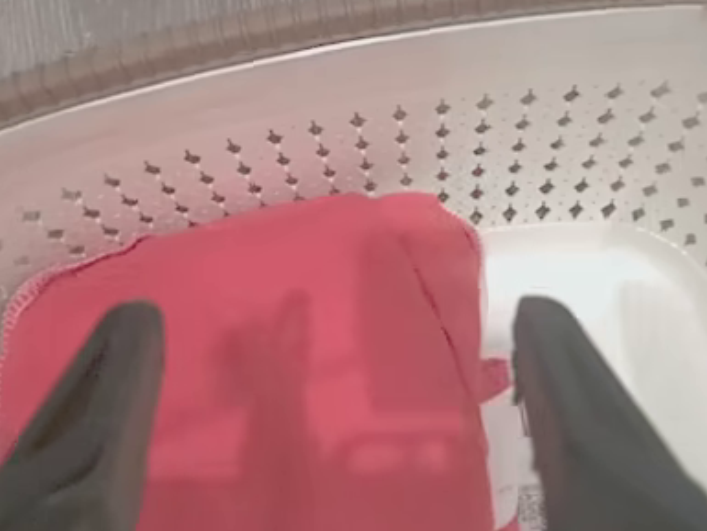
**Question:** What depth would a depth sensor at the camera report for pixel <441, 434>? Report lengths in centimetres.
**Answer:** 27.6 cm

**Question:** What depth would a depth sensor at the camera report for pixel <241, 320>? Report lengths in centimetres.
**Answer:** 29.1 cm

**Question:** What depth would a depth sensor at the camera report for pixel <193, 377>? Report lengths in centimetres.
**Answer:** 28.6 cm

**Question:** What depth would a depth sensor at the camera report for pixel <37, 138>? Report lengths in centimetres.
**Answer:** 24.8 cm

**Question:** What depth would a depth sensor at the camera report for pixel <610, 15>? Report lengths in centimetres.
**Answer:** 22.8 cm

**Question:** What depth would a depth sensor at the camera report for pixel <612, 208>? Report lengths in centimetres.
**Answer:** 30.6 cm

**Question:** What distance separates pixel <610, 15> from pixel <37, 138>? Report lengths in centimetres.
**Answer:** 15.7 cm

